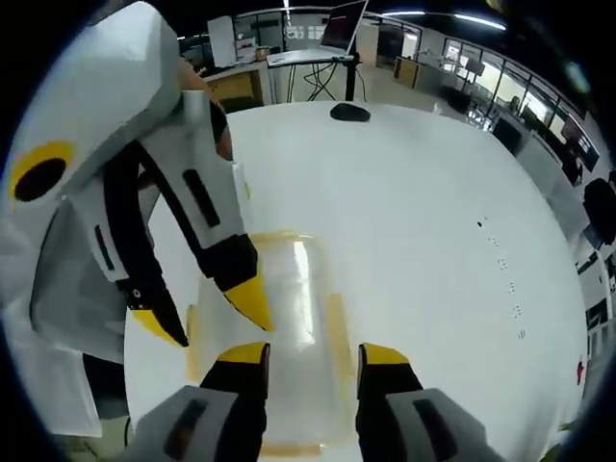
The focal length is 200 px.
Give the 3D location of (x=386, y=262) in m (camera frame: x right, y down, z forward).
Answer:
(0.095, 0.020, 0.237)

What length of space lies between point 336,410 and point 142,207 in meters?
0.475

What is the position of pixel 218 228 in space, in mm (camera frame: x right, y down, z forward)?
(-39, -8, 82)

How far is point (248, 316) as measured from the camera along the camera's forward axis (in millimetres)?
106

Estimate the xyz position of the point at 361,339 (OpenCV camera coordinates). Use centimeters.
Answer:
(5.5, 9.8, 19.3)

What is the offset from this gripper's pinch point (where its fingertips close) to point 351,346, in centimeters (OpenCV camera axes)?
(3.3, 4.9, 6.1)

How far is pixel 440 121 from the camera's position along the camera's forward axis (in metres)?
0.477

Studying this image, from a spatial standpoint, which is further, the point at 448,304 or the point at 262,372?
the point at 448,304

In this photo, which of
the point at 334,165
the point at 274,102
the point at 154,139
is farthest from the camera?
the point at 274,102

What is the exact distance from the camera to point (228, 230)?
3.30 inches

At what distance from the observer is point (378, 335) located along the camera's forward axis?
0.193 metres

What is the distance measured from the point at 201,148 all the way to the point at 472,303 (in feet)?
1.035

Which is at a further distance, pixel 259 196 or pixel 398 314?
pixel 259 196

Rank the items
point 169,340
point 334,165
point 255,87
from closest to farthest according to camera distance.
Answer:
point 169,340, point 334,165, point 255,87

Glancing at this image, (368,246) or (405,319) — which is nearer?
(405,319)

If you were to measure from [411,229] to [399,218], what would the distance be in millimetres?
24

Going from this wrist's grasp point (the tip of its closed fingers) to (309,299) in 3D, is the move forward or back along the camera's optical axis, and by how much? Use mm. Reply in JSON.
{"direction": "forward", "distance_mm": 89}

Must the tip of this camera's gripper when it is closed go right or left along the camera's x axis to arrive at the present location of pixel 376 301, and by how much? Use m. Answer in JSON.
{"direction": "right", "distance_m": 0.064}

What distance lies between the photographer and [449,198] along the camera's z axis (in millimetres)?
292

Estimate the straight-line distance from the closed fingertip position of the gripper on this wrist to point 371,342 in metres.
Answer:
0.095

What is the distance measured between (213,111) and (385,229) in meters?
0.245

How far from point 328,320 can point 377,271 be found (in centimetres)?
8.2

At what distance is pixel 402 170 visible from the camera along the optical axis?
326 millimetres

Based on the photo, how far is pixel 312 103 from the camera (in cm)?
49.6

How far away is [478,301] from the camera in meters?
0.199

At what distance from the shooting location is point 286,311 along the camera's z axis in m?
0.211

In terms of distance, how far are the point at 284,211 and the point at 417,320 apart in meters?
0.223
